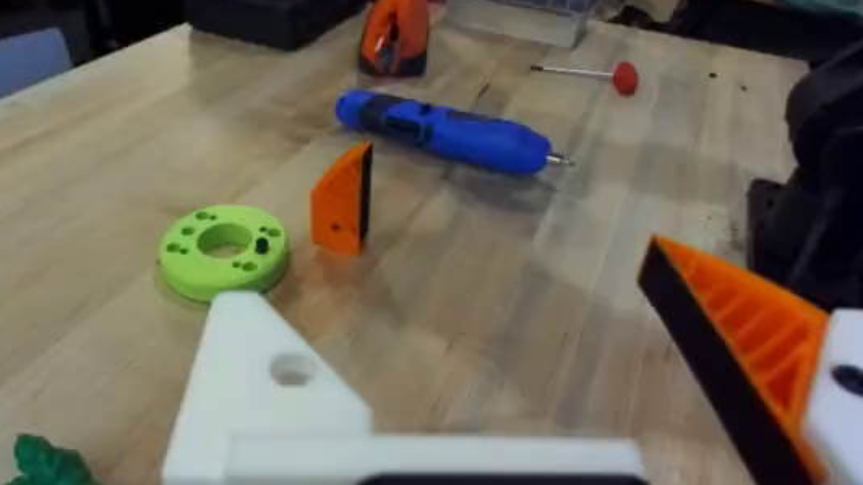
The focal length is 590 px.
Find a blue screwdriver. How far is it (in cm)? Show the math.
Pixel: (448, 128)
Endpoints: (335, 108), (566, 160)
Apparent span = sqrt((566 - 335)^2 + (160 - 108)^2) = 237 px
True span ≈ 21.9 cm
Distance from the camera = focal length * true span / apparent span = 590 * 21.9 / 237 = 54.5 cm
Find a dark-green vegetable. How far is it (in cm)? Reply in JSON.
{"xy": [49, 474], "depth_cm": 26.6}
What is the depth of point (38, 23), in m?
1.539
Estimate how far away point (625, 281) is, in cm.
42.9
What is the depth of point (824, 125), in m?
0.357
